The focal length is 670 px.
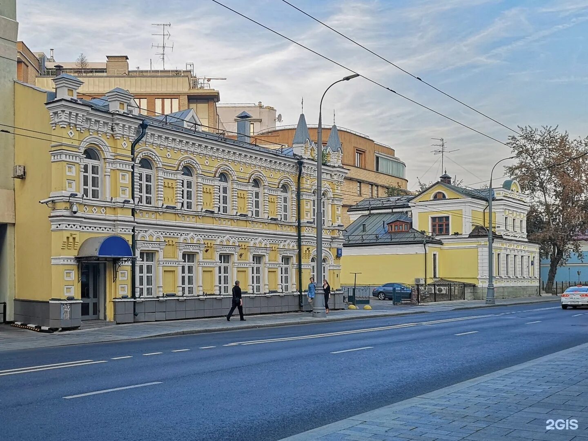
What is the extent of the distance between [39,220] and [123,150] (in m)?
4.04

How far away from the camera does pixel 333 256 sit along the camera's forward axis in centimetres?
3800

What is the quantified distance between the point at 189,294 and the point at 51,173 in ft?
26.3

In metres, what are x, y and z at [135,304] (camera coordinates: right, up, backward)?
(-6.06, -3.22, -25.70)

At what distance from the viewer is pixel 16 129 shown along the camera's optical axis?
25672mm

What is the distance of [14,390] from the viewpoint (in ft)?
35.0

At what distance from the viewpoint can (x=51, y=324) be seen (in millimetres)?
22891

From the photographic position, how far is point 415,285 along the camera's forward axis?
5269cm

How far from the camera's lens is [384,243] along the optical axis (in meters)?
58.6

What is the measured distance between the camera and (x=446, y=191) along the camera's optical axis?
2357 inches

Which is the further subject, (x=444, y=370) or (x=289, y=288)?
(x=289, y=288)

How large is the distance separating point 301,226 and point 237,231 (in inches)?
209

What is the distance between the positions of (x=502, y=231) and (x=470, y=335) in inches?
1702

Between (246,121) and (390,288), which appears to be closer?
(246,121)

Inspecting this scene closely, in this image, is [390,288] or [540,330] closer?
[540,330]

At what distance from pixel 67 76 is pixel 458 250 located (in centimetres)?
4281

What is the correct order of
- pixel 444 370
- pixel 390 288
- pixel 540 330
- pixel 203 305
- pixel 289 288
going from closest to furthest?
pixel 444 370 → pixel 540 330 → pixel 203 305 → pixel 289 288 → pixel 390 288

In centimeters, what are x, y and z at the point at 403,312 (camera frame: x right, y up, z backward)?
(584, -495, -3588)

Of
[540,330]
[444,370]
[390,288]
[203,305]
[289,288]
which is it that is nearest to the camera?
[444,370]

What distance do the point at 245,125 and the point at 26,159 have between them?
1432cm

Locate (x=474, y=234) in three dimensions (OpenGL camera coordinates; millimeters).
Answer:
(15637, -1222, -58188)

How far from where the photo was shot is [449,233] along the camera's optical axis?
195 feet

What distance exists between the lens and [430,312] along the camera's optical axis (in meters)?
37.3
